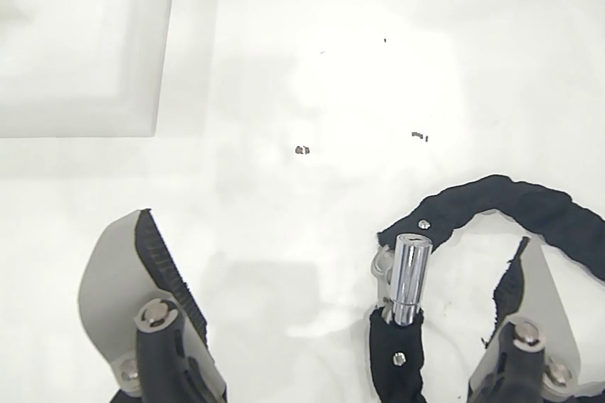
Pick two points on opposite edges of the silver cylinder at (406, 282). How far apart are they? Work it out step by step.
Physical span ≈ 4.9 cm
Endpoints: (398, 324), (416, 234)
Apparent span = √((416 - 398)² + (324 - 234)²) = 92 px
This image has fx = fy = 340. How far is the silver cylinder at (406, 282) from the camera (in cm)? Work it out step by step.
Distance from the camera = focal length × physical span / apparent span = 340 × 4.9 / 92 = 18.1 cm
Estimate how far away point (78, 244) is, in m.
0.201
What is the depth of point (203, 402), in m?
0.071
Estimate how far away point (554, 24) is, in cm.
26.3
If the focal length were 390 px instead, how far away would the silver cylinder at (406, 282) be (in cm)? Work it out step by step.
Distance from the camera = focal length × physical span / apparent span = 390 × 4.9 / 92 = 20.8 cm
